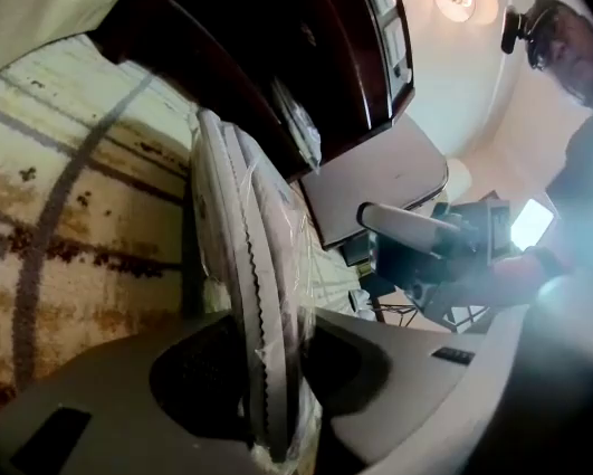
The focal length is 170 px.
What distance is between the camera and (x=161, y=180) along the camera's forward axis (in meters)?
0.140

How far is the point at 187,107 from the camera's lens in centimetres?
21.5

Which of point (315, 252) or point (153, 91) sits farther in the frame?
point (315, 252)

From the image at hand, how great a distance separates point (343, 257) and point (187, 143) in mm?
1234

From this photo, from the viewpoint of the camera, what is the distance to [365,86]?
26.8 centimetres

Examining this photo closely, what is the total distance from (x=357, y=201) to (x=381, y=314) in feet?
6.695

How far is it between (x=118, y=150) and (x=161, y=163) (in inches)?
2.00

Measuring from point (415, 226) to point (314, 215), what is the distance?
0.651 m

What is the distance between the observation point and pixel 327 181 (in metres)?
0.801

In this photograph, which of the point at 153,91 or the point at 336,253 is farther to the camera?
the point at 336,253

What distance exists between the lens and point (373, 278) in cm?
168.1

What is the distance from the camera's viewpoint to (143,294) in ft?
0.313

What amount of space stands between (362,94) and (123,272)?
47.1 cm

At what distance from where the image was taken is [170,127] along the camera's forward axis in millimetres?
168

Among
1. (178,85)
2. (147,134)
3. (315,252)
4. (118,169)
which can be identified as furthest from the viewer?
(315,252)

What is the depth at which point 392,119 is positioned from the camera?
14.09 inches

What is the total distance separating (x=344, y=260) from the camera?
1.263 metres

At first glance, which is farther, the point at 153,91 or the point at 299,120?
the point at 299,120

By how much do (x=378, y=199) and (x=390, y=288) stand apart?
128.4 cm

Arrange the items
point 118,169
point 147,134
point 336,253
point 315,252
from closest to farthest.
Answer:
point 118,169 → point 147,134 → point 315,252 → point 336,253

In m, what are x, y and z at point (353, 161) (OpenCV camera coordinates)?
(0.285, -0.361, 0.769)

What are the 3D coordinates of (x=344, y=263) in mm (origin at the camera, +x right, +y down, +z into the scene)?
(348, 187, 1231)

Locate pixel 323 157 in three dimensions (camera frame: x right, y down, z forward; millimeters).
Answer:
(76, -211, 423)
